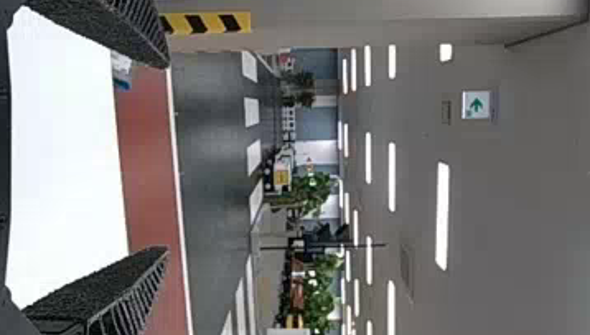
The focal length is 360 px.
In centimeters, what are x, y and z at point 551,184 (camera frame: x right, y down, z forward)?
(168.5, 11.0, 226.2)

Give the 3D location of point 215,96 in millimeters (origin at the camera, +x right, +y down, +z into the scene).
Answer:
(-988, -882, 4453)

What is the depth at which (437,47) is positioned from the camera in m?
4.10

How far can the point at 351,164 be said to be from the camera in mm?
10458

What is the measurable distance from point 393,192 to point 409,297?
1.80m

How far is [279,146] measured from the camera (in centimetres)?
1173.1

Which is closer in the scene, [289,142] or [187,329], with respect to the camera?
[187,329]

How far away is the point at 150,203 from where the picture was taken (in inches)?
100.57

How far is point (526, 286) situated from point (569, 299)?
17.48 inches

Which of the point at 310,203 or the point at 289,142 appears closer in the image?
the point at 310,203

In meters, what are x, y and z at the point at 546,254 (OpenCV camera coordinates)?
(1.708, 0.595, 2.351)

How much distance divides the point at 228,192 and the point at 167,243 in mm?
2175

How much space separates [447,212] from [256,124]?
4895 mm

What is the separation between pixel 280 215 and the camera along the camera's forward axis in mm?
10291

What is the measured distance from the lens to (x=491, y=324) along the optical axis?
10.216ft

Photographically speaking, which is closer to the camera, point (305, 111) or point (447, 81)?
point (447, 81)

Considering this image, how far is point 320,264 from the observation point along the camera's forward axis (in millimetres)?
12971

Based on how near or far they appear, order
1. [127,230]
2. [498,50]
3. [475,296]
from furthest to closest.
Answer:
[475,296] → [498,50] → [127,230]

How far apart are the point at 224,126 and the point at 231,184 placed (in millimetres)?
859

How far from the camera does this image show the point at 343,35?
7.410 feet

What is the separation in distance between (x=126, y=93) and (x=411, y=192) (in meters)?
4.33

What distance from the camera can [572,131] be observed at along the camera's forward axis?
80.37 inches

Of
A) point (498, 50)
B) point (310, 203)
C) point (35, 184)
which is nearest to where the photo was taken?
point (35, 184)
